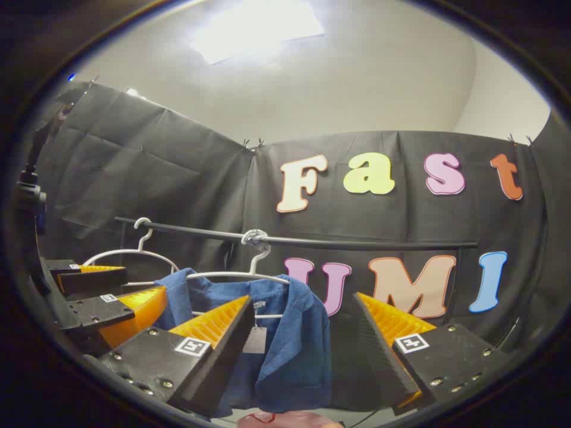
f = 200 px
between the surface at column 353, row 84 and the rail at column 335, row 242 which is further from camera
surface at column 353, row 84
